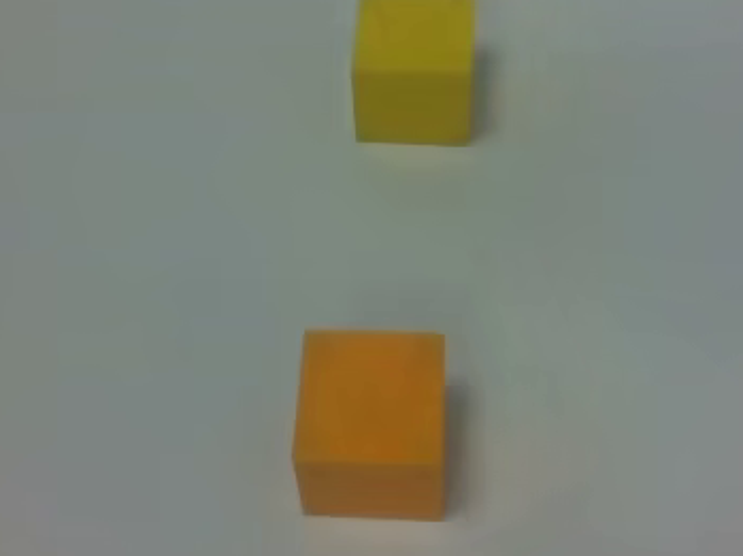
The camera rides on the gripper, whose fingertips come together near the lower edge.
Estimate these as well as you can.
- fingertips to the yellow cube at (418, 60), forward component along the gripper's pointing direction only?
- 31.2 centimeters
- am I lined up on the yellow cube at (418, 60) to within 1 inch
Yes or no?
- no
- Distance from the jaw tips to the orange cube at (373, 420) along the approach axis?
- 20.4 centimeters
